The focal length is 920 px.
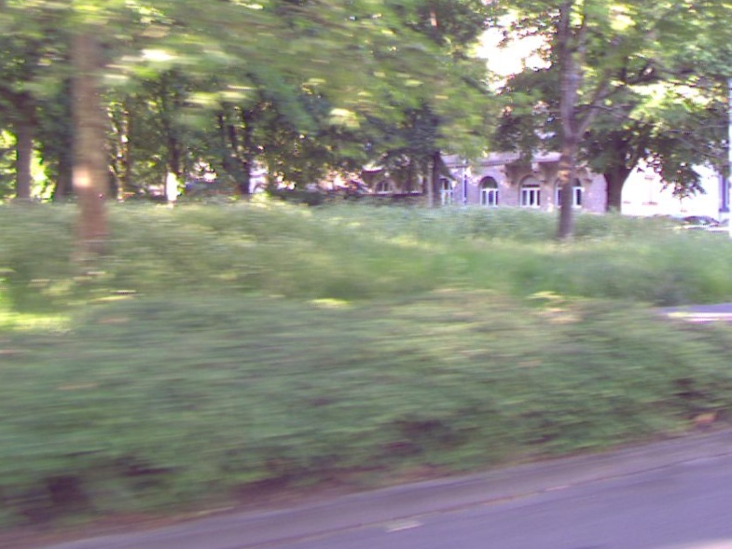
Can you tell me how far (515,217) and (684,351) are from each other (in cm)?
1490

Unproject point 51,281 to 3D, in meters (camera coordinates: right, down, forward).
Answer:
(-3.81, 0.07, 11.22)

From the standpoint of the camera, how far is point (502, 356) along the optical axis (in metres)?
5.74

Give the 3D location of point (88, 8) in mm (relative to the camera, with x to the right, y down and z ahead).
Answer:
(-2747, -2527, 8940)

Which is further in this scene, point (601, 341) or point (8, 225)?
point (8, 225)

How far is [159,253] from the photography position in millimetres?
11085

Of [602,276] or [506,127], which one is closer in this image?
[602,276]

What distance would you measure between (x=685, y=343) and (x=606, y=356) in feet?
2.35

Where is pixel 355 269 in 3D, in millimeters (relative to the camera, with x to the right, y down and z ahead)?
(-138, -65, 12547)

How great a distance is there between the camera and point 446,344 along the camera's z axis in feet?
18.8

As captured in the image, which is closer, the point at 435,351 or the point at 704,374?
the point at 435,351

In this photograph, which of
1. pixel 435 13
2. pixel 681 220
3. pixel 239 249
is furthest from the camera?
pixel 435 13

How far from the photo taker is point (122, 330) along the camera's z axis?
543 cm

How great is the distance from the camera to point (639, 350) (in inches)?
242

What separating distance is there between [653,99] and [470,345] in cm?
2231

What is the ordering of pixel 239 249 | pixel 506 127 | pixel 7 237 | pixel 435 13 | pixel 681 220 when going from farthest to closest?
pixel 506 127, pixel 435 13, pixel 681 220, pixel 239 249, pixel 7 237

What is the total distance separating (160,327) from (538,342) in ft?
7.92

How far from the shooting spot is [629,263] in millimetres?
13703

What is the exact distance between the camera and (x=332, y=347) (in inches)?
214

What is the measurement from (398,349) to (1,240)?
736cm

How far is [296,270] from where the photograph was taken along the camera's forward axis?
1175cm

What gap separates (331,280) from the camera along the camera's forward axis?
12026 millimetres

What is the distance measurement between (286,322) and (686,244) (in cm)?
1233
